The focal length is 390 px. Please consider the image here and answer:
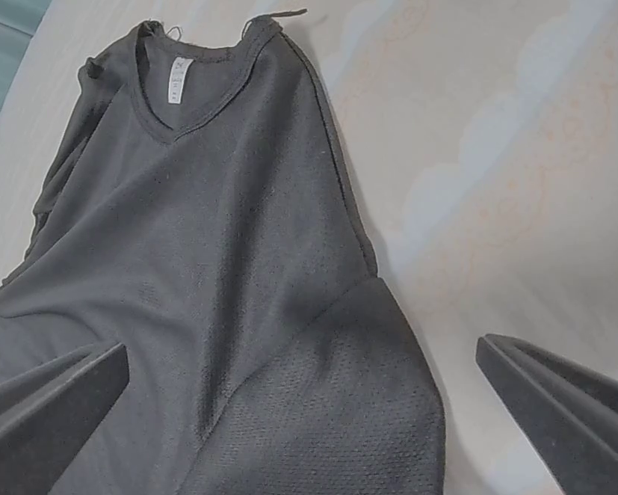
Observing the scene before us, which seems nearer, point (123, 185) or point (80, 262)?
point (123, 185)

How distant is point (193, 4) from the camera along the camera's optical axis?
0.24 meters

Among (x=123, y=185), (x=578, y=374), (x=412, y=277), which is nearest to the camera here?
(x=578, y=374)

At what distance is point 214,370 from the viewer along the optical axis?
0.17 metres

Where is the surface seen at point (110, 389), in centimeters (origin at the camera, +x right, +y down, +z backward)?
(-5.0, 3.9, -9.3)

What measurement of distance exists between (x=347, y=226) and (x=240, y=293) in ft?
0.20

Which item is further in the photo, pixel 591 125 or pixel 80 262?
pixel 80 262

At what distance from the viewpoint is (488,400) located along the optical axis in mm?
106

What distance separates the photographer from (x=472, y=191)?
11.2cm

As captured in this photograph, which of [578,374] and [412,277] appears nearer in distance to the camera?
[578,374]

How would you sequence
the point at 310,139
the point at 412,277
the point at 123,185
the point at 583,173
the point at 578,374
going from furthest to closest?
the point at 123,185 > the point at 310,139 > the point at 412,277 > the point at 583,173 > the point at 578,374

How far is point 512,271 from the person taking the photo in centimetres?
10.4

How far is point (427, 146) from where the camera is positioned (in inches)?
4.80

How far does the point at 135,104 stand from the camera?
261 mm

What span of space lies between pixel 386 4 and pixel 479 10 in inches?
1.64

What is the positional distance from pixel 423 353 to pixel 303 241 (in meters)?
0.06

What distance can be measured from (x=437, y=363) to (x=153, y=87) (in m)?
0.25

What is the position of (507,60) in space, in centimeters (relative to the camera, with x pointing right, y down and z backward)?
(6.4, -5.6, -10.4)

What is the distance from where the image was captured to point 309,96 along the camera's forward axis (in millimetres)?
155

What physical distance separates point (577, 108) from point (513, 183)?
0.03 m

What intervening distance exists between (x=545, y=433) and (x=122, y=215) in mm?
245

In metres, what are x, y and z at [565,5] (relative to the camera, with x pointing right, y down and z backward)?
(0.082, -0.070, -0.092)

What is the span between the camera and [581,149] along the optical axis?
3.60 inches
